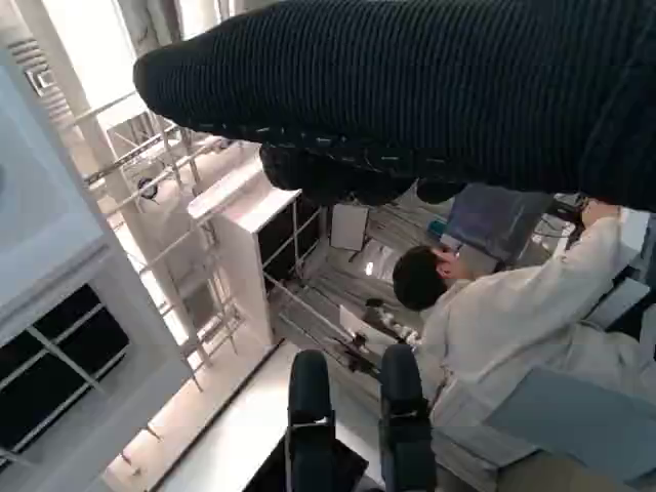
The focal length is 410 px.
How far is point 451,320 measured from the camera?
104.1cm

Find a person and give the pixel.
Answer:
(513,318)
